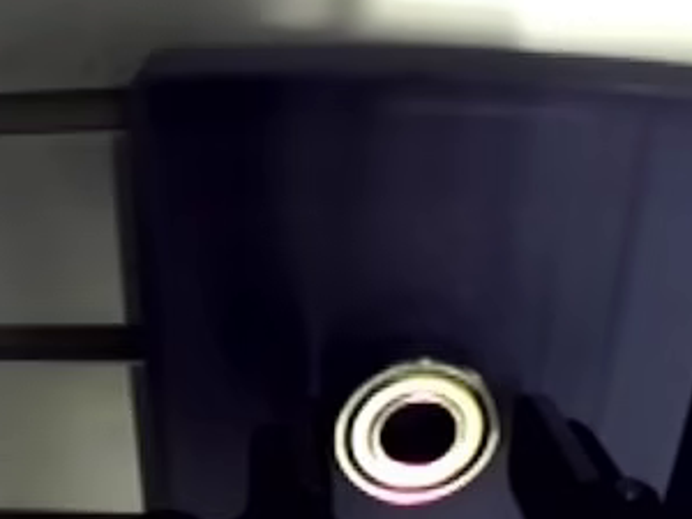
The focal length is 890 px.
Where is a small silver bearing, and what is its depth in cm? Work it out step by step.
Position in the image: (418, 432)
Endpoints: (341, 470), (490, 396)
Size in the image = √((490 − 341)² + (470 − 396)²) = 166 px
True size ≈ 3.4 cm
Depth = focal length × true size ÷ size in the image = 890 × 3.4 ÷ 166 = 18.2 cm
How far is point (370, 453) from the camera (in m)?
0.18
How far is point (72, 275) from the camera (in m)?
0.18
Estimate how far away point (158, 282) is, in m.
0.17
